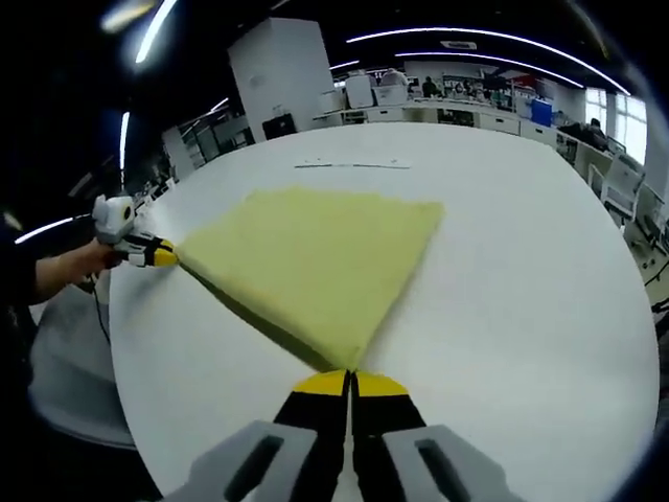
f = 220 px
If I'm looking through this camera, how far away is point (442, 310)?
about 15.6 cm
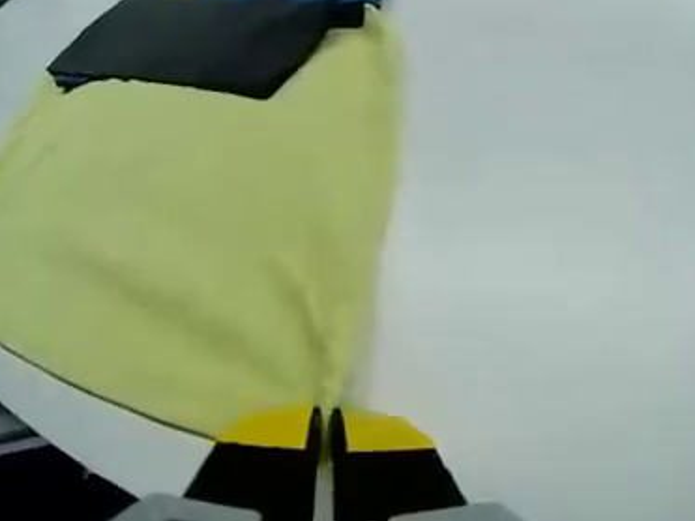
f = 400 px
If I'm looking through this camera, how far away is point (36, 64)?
about 34.1 cm
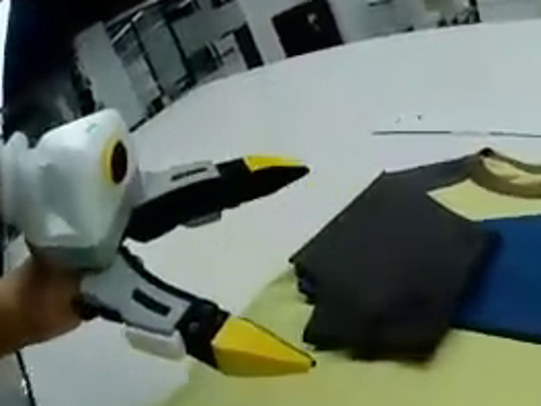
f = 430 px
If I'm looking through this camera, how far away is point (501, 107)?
about 49.6 cm
